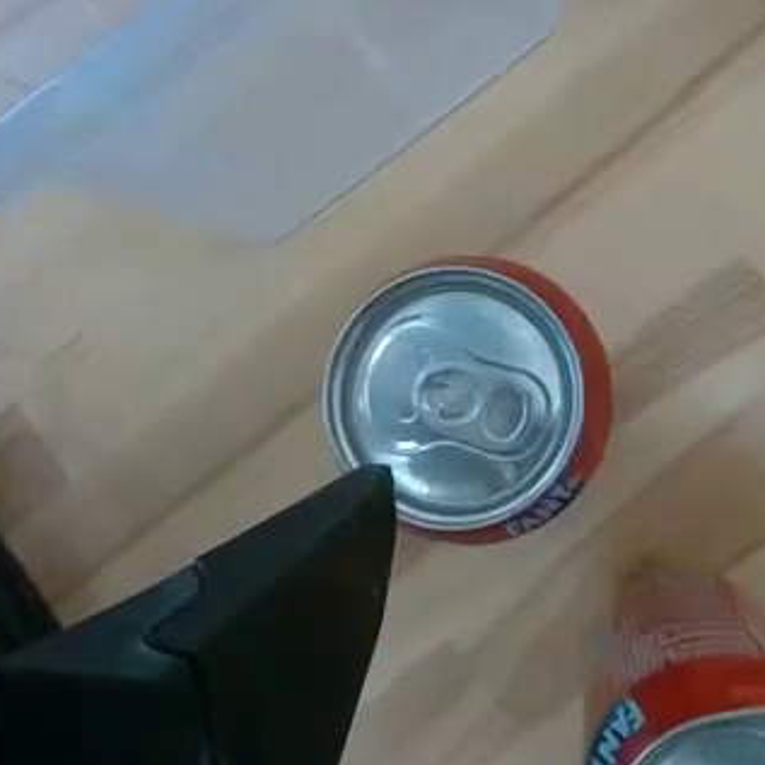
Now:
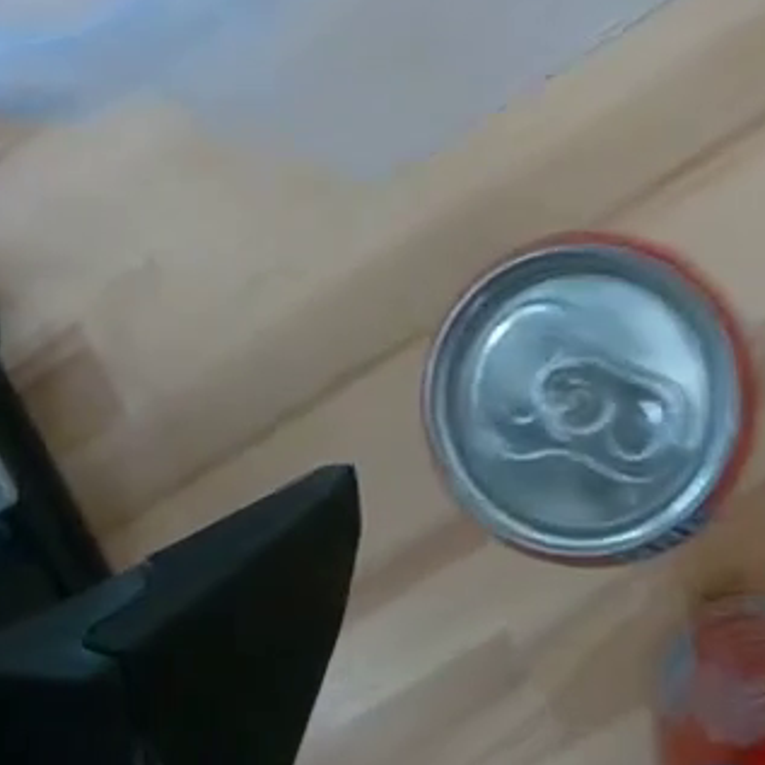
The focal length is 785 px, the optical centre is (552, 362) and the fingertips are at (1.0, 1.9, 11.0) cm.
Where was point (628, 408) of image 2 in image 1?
[495, 397]
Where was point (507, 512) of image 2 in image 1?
[405, 501]
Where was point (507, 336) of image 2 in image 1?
[387, 351]
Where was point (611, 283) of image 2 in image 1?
[467, 296]
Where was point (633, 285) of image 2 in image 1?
[486, 295]
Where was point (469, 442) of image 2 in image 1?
[364, 444]
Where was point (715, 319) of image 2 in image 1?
[553, 313]
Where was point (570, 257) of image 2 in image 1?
[431, 277]
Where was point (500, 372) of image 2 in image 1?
[385, 382]
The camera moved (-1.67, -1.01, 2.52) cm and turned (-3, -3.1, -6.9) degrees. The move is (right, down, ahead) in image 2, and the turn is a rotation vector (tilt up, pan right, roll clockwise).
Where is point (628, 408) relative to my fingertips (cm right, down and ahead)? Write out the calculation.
In image 1: (495, 397)
Lens distortion: small
Without the rotation = (495, 397) rotated by (3, 3.1, 6.9) degrees = (536, 351)
Parallax in x = 536 - 628 = -92 px
Pixels from centre = 536 - 552 = -16 px
Depth = (focal length * move right - pixels from centre * move ahead) / parallax = (785 * (-1.67) - (-16) * 2.52) / (-92) = (-1310.95 - (-40.32)) / (-92) = -1270.63 / (-92) = 13.8 cm
Right of the camera = (x - centre x) * depth / focal length = (628 - 552) * 13.8 / 785 = 1.3 cm
Down from the camera = (y - centre y) * depth / focal length = (408 - 362) * 13.8 / 785 = 0.8 cm
Offset = (right, down, depth) - fingertips = (1.3, 0.8, 13.8) - (1.0, 1.9, 11.0) = (0.3, -1.1, 2.8) cm
Is that point where the fingertips would close? no
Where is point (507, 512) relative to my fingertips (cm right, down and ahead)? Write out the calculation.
In image 1: (405, 501)
Lens distortion: small
Without the rotation = (405, 501) rotated by (3, 3.1, 6.9) degrees = (436, 442)
Parallax in x = 436 - 507 = -71 px
Pixels from centre = 436 - 552 = -116 px
Depth = (focal length * move right - pixels from centre * move ahead) / parallax = (785 * (-1.67) - (-116) * 2.52) / (-71) = (-1310.95 - (-292.32)) / (-71) = -1018.63 / (-71) = 14.3 cm
Right of the camera = (x - centre x) * depth / focal length = (507 - 552) * 14.3 / 785 = -0.8 cm
Down from the camera = (y - centre y) * depth / focal length = (512 - 362) * 14.3 / 785 = 2.7 cm
Offset = (right, down, depth) - fingertips = (-0.8, 2.7, 14.3) - (1.0, 1.9, 11.0) = (-1.8, 0.8, 3.3) cm
Is that point where the fingertips would close? no
